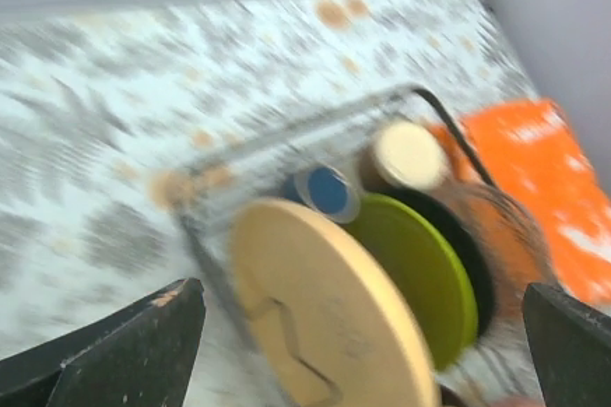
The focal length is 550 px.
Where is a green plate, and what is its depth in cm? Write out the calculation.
Location: (401, 241)
Edge pixels: (370, 194), (467, 344)
Size in the image = √((467 − 370)² + (344 − 194)²) = 179 px
Physical size ≈ 13.2 cm
Depth = focal length × physical size ÷ size in the image = 550 × 13.2 ÷ 179 = 40.6 cm
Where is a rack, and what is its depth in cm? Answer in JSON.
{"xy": [495, 369], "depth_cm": 54.5}
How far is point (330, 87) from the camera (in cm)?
58.2
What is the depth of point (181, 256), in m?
0.44
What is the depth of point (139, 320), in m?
0.11
